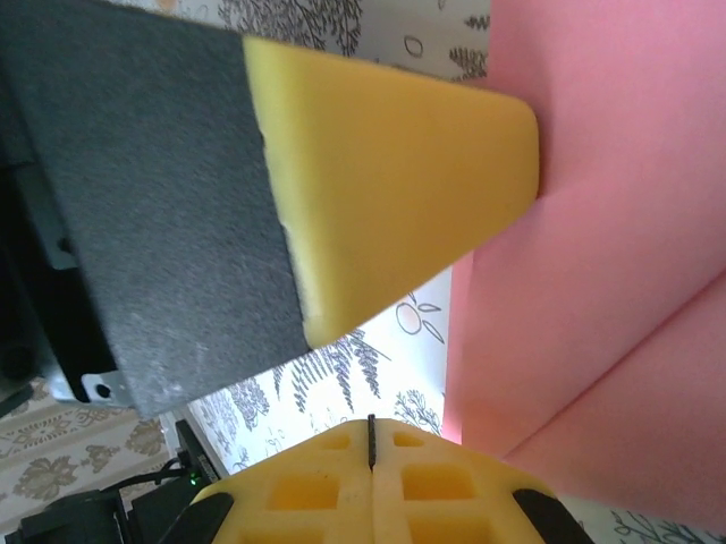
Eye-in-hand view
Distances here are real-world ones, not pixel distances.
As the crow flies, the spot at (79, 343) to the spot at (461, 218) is 66 millimeters.
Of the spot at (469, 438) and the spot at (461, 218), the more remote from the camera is the spot at (469, 438).
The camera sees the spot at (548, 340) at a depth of 75 millimeters.
